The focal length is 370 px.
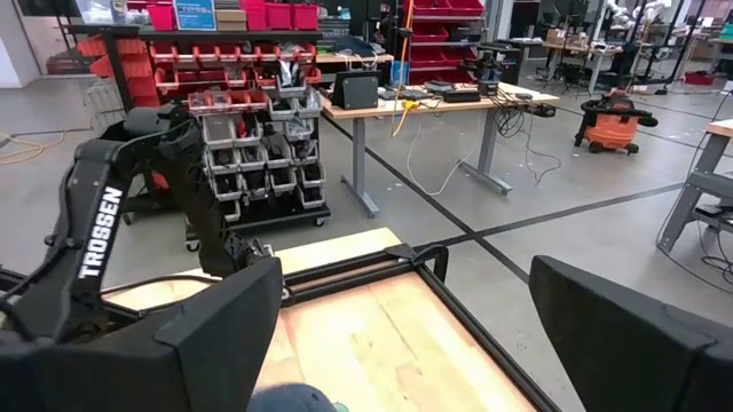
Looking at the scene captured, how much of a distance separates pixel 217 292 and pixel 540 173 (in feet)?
11.979

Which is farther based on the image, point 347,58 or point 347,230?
point 347,58

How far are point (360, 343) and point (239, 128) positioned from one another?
1788 millimetres

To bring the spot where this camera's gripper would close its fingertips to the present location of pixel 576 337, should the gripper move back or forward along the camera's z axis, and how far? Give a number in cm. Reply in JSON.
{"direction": "back", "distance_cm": 2.4}

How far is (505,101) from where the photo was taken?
8.605ft

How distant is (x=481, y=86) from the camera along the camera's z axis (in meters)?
2.755

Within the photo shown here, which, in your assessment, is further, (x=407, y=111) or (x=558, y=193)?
(x=558, y=193)

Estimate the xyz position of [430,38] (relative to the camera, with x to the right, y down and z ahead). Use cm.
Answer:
(80.7, -221.6, 479.7)

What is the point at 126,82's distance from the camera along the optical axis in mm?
2131

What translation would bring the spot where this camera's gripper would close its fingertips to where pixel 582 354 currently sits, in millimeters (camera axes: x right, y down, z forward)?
(38, 15, -26)

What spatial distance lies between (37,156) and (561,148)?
5.130 m

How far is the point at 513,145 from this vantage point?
3942mm

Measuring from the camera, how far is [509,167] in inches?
136.57

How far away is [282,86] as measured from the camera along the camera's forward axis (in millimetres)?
2042

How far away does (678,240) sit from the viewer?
242.9cm

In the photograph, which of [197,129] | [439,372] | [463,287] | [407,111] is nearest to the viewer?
[197,129]

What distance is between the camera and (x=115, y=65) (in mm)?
2075

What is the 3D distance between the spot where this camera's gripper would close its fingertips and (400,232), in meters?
2.385

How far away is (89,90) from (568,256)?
3.049m

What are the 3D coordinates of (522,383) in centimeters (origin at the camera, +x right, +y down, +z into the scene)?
(23.9, 27.1, 56.6)

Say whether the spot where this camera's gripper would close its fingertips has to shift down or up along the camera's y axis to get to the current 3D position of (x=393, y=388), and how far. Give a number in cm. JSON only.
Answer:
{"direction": "down", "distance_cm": 26.0}

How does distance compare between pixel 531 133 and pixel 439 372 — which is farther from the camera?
pixel 531 133

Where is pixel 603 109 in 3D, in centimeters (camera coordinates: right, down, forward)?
(235.7, -99.5, 367.8)

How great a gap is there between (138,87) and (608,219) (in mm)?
3239

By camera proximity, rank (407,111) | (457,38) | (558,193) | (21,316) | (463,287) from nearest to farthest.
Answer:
(21,316), (463,287), (407,111), (558,193), (457,38)

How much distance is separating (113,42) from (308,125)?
45.28 inches

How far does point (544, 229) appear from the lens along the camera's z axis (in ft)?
8.317
